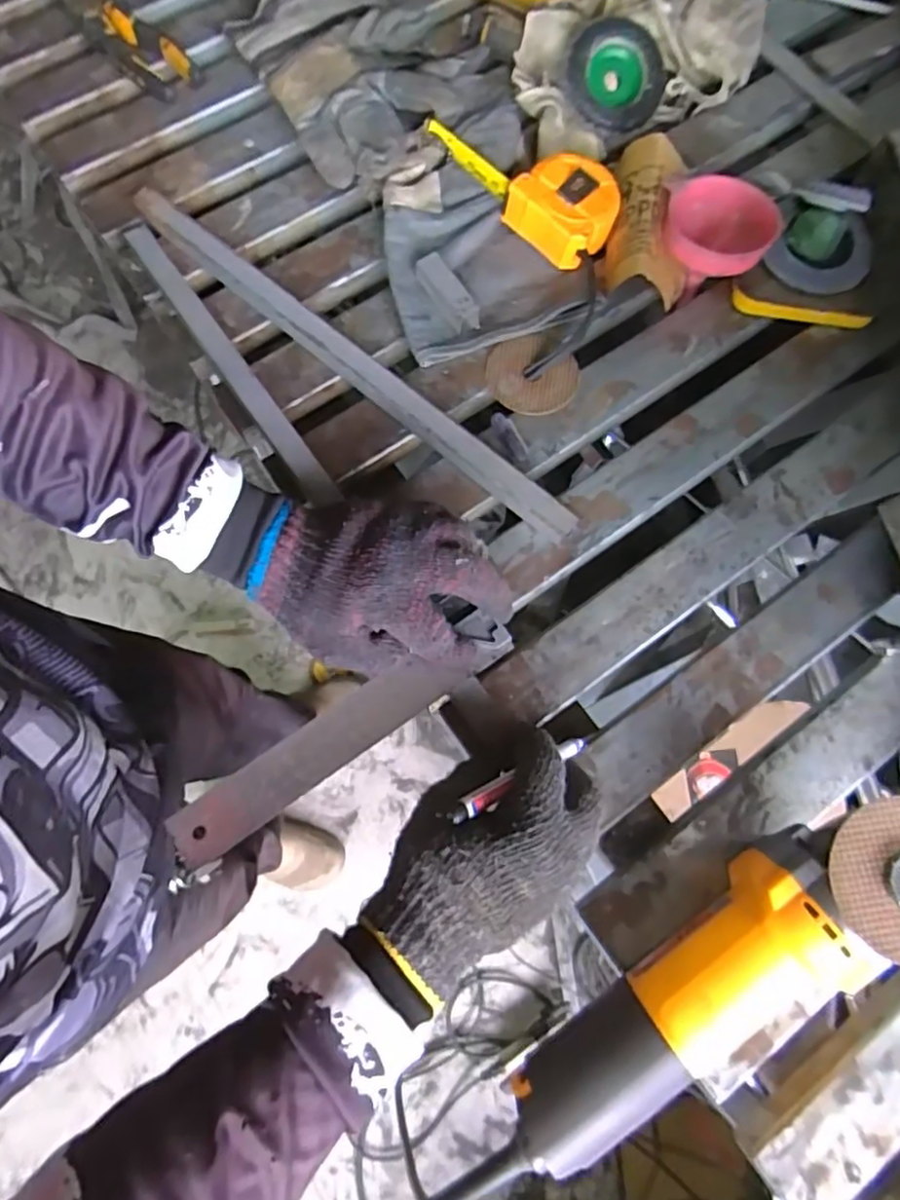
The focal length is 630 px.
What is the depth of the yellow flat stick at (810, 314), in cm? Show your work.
Opposite edges: (731, 293), (867, 325)
Real size ≈ 11.5 cm
Size in the image = √((867 - 731)² + (325 - 293)²) = 140 px
Distance = focal length · real size / size in the image = 630 · 11.5 / 140 = 51.8 cm
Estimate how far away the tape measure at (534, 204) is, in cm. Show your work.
Opposite edges: (431, 118), (594, 256)
Real size ≈ 17.9 cm
Size in the image = √((594 - 431)² + (256 - 118)²) = 214 px
Distance = focal length · real size / size in the image = 630 · 17.9 / 214 = 52.7 cm
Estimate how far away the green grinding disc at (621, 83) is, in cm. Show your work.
Opposite edges: (614, 16), (614, 134)
Real size ≈ 10.4 cm
Size in the image = 134 - 16 = 118 px
Distance = focal length · real size / size in the image = 630 · 10.4 / 118 = 55.5 cm
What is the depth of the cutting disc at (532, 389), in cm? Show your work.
Opposite edges: (484, 375), (579, 375)
Real size ≈ 7.6 cm
Size in the image = 579 - 484 = 95 px
Distance = focal length · real size / size in the image = 630 · 7.6 / 95 = 50.4 cm
